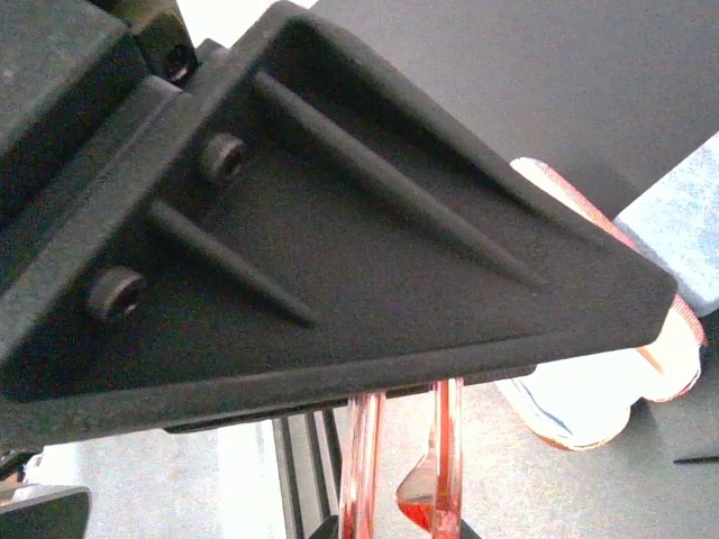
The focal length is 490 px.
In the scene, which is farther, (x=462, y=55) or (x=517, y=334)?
(x=462, y=55)

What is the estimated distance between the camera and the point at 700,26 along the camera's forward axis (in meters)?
0.288

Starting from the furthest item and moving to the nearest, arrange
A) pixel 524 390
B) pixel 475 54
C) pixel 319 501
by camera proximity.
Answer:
pixel 475 54
pixel 319 501
pixel 524 390

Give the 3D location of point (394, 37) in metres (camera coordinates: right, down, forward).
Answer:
(0.035, -0.226, 0.472)

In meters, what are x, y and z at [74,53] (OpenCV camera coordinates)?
(-0.036, -0.027, 0.064)

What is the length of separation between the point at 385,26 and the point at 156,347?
1.620 feet

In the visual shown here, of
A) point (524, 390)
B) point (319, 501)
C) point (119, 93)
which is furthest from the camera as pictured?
point (319, 501)

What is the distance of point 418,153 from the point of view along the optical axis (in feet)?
0.272

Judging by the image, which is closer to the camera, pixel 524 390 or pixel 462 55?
pixel 524 390

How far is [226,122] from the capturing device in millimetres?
71

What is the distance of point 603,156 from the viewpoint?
1.000 ft

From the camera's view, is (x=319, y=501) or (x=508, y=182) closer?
(x=508, y=182)

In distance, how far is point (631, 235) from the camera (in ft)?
0.812

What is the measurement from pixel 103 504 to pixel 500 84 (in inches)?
23.33

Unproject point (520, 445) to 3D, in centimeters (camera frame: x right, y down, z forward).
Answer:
(9.7, 10.6, 28.6)

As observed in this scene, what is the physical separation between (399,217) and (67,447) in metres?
0.724

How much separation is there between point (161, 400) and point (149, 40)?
0.161ft

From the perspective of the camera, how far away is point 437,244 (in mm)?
79

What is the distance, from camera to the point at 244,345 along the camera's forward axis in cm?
7.1

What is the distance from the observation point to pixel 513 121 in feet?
1.170

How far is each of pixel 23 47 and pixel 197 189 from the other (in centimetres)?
2.6

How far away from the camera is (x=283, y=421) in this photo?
0.417m

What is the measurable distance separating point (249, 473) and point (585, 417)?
0.293 meters
